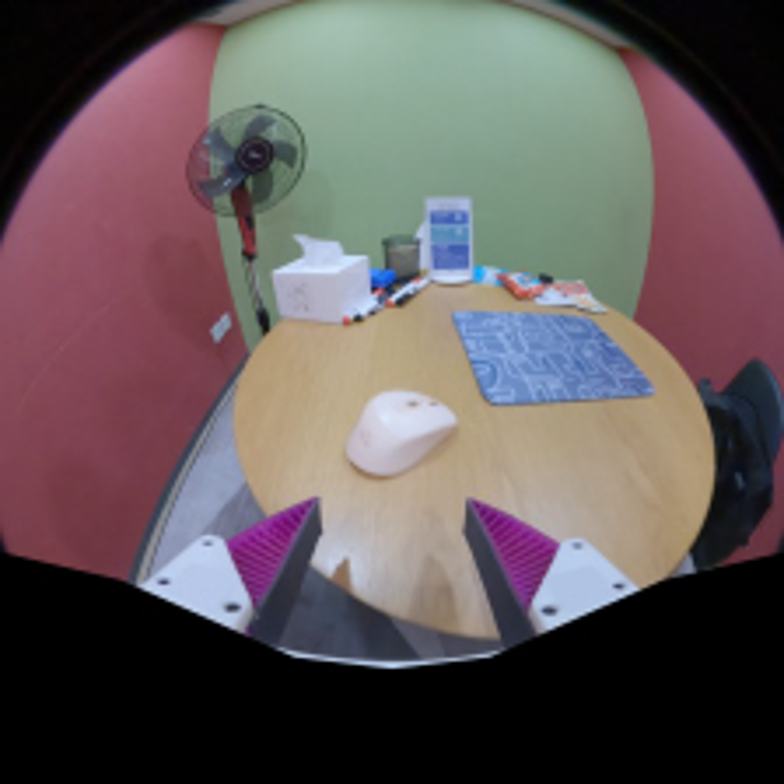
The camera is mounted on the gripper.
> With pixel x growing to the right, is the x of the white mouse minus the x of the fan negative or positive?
positive
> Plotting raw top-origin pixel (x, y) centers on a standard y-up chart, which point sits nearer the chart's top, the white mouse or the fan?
the white mouse
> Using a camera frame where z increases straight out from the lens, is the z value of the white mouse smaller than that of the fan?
yes
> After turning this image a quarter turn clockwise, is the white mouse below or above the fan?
below
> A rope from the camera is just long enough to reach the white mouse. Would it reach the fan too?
no
